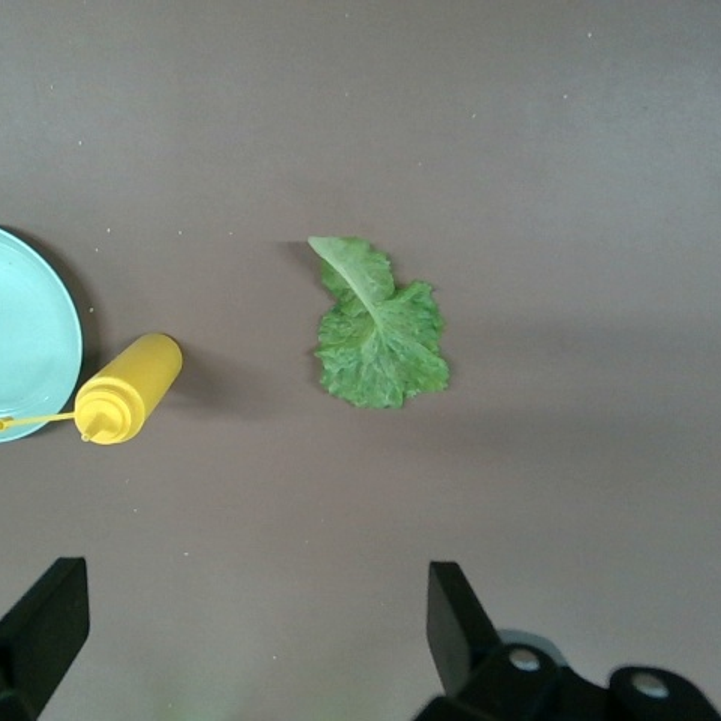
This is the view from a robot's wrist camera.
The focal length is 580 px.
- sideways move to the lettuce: Right 78 mm
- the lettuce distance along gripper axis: 342 mm
